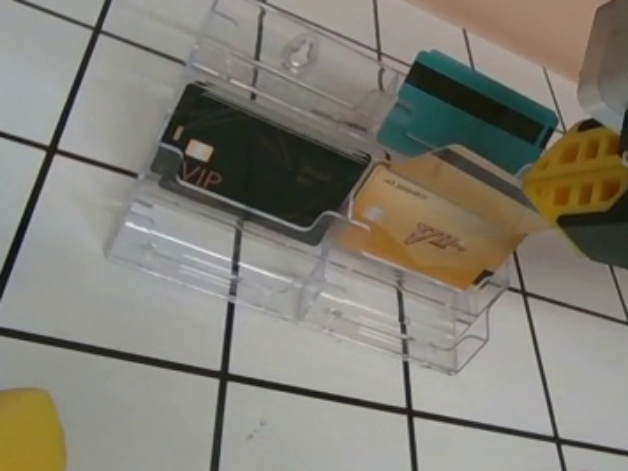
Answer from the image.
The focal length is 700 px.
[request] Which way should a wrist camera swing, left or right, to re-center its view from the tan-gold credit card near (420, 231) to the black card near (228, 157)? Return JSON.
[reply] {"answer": "left"}
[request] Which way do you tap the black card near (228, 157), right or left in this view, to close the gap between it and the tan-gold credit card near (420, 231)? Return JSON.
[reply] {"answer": "right"}
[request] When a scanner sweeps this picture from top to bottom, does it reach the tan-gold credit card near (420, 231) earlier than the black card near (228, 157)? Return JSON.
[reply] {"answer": "no"}
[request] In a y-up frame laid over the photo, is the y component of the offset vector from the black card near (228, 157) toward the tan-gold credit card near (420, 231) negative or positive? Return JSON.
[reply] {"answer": "negative"}
